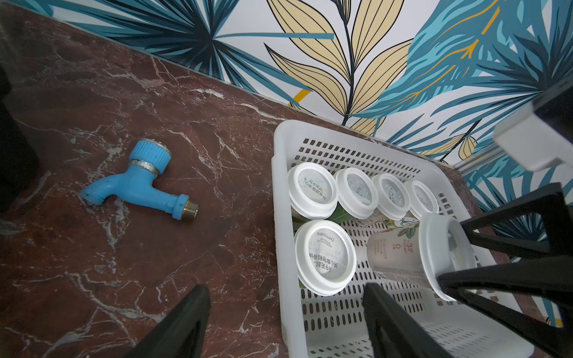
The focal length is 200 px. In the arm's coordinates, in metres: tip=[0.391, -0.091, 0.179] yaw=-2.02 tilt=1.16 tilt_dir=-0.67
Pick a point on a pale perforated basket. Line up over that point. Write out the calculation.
Pale perforated basket: at (325, 331)
Spot straight below the gripper: (216, 315)
Offset right in the image: about 0.132 m
Offset up in the image: about -0.012 m
Image right, in the arm's axes = (cos(yaw), sin(yaw)) = (cos(-2.02), sin(-2.02)) = (-0.434, -0.901)
Image up, in the arm's axes = (-sin(yaw), cos(yaw)) = (0.901, -0.434)
Move = offset right * image right + offset up * image up = 0.132 * (-0.434, -0.901) + (-0.012) * (0.901, -0.434) = (-0.068, -0.114) m
Goal = tip + move = (0.391, -0.091) + (-0.068, -0.114) = (0.323, -0.205) m
Length of the move = sqrt((-0.068)^2 + (-0.114)^2) = 0.133 m
Lined up already (within 0.02 m)? 0.133 >= 0.02, so no
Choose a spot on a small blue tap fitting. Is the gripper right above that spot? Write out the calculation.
Small blue tap fitting: at (150, 157)
Spot straight below the gripper: (216, 315)
Offset right in the image: about -0.108 m
Offset up in the image: about 0.138 m
Image right, in the arm's axes = (cos(yaw), sin(yaw)) = (cos(-2.02), sin(-2.02)) = (-0.434, -0.901)
Image up, in the arm's axes = (-sin(yaw), cos(yaw)) = (0.901, -0.434)
Move = offset right * image right + offset up * image up = -0.108 * (-0.434, -0.901) + 0.138 * (0.901, -0.434) = (0.171, 0.037) m
Goal = tip + move = (0.391, -0.091) + (0.171, 0.037) = (0.562, -0.054) m
Length of the move = sqrt(0.171^2 + 0.037^2) = 0.175 m
Lined up (within 0.02 m)? 0.175 >= 0.02, so no
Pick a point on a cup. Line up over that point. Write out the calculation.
Cup: at (418, 251)
Spot straight below the gripper: (216, 315)
Offset right in the image: about 0.139 m
Offset up in the image: about 0.041 m
Image right, in the arm's axes = (cos(yaw), sin(yaw)) = (cos(-2.02), sin(-2.02)) = (-0.434, -0.901)
Image up, in the arm's axes = (-sin(yaw), cos(yaw)) = (0.901, -0.434)
Move = offset right * image right + offset up * image up = 0.139 * (-0.434, -0.901) + 0.041 * (0.901, -0.434) = (-0.023, -0.143) m
Goal = tip + move = (0.391, -0.091) + (-0.023, -0.143) = (0.368, -0.234) m
Length of the move = sqrt((-0.023)^2 + (-0.143)^2) = 0.145 m
Lined up already (within 0.02 m)? 0.145 >= 0.02, so no
